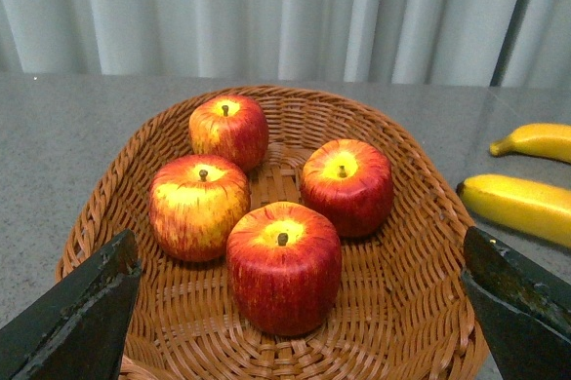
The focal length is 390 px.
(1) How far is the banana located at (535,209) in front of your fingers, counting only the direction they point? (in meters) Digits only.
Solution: 0.168
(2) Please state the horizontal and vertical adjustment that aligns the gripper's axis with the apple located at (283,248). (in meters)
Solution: 0.005 right; 0.077 down
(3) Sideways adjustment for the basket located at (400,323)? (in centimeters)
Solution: 7.6 right
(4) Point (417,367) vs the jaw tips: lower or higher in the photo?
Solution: Lower.
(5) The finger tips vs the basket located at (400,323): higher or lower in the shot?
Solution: Higher.
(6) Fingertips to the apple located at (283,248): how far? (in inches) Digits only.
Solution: 4.2
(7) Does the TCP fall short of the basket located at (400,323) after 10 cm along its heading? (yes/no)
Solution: No.
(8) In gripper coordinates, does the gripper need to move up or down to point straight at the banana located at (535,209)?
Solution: down
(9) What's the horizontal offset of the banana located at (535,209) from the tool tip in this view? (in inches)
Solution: 8.5 right
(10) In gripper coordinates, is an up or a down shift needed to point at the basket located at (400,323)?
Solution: down
